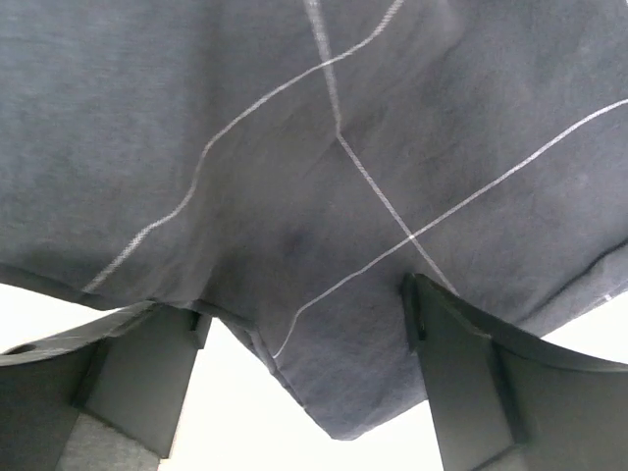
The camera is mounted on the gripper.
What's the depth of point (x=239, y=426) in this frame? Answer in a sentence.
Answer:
Along the camera's viewing axis, point (x=239, y=426) is 17.6 cm out.
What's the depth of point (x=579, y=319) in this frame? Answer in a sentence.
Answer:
Along the camera's viewing axis, point (x=579, y=319) is 15.2 cm out.
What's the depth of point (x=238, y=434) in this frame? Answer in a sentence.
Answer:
Along the camera's viewing axis, point (x=238, y=434) is 17.8 cm out.
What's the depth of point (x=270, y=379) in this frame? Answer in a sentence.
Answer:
Along the camera's viewing axis, point (x=270, y=379) is 16.7 cm out.
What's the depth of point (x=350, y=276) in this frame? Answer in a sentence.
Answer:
Along the camera's viewing axis, point (x=350, y=276) is 13.4 cm out.
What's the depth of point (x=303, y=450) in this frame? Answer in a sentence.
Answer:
Along the camera's viewing axis, point (x=303, y=450) is 18.1 cm out.
